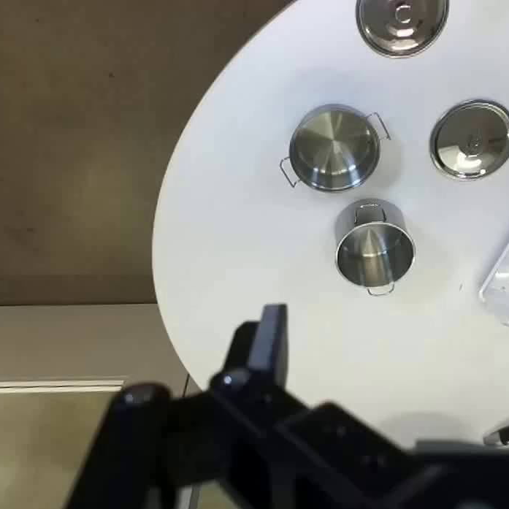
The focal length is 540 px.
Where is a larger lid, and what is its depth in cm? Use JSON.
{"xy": [402, 27], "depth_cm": 55.3}
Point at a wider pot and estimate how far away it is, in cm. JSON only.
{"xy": [334, 147], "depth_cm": 62.2}
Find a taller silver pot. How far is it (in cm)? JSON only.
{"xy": [374, 253], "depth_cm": 67.2}
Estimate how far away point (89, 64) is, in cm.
133.8
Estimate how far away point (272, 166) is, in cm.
63.7
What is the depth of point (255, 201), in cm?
66.2
